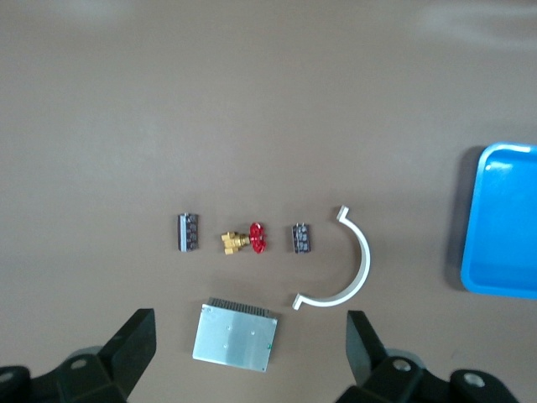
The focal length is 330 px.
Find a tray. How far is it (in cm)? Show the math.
Pixel: (500, 248)
Edge pixels: (499, 143), (499, 295)
Size in the image = 295 - 143 = 152 px
Real size ≈ 26.4 cm
Depth = focal length × real size / size in the image = 330 × 26.4 / 152 = 57.3 cm
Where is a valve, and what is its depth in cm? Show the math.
Pixel: (233, 241)
Edge pixels: (221, 239), (264, 237)
Size in the image = √((264 - 221)² + (239 - 237)²) = 43 px
Real size ≈ 7.4 cm
Depth = focal length × real size / size in the image = 330 × 7.4 / 43 = 56.8 cm
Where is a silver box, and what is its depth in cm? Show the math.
Pixel: (236, 332)
Edge pixels: (198, 327), (272, 342)
Size in the image = √((272 - 198)² + (342 - 327)²) = 76 px
Real size ≈ 12.8 cm
Depth = focal length × real size / size in the image = 330 × 12.8 / 76 = 55.6 cm
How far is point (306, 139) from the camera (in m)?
0.57
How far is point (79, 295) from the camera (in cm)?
57.9
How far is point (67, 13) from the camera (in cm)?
54.1
